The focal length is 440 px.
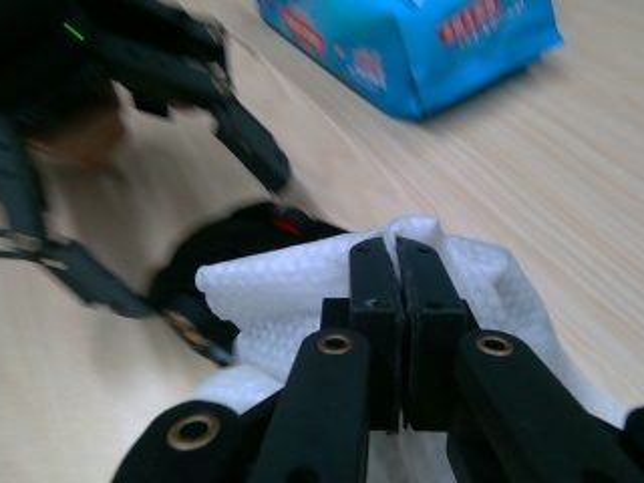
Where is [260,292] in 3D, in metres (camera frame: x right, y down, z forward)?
(-0.015, 0.012, 0.106)

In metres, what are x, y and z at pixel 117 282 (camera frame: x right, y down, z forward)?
(-0.071, 0.014, 0.155)

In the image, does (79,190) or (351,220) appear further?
(79,190)

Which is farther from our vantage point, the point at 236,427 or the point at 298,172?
the point at 298,172

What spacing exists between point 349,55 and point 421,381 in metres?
0.23

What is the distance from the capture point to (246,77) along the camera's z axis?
1.013 feet

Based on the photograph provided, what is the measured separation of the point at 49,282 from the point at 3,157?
8.0 cm

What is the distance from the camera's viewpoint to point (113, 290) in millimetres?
153

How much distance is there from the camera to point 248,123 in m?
0.18

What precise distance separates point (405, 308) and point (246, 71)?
0.913 ft

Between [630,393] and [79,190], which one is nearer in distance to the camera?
[630,393]

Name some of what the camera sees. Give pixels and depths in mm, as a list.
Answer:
- white wipe (481,280): 102 mm

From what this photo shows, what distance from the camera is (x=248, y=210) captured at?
0.20 meters

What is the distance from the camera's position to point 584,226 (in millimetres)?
197

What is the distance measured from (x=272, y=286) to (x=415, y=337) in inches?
1.65

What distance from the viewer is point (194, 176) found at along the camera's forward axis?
24.8 cm

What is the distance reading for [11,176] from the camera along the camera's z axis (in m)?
0.15

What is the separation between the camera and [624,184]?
210 mm
